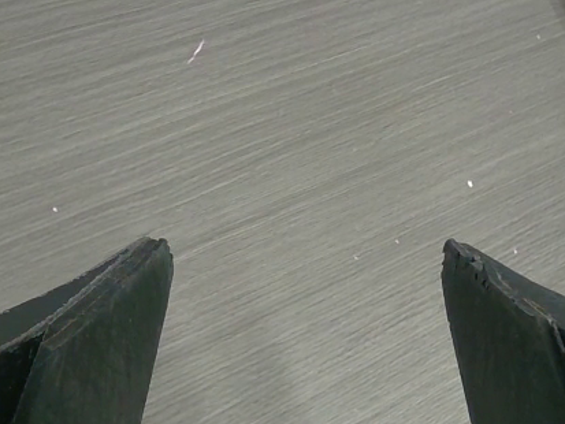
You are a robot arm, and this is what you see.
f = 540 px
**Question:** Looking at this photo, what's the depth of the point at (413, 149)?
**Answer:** 41.7 centimeters

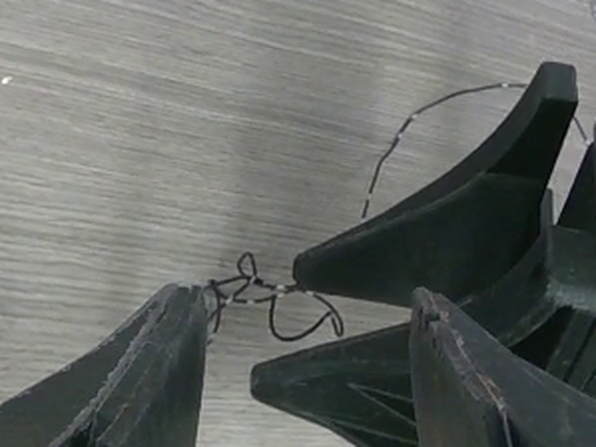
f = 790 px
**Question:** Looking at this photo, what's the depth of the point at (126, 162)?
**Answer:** 30.9 centimeters

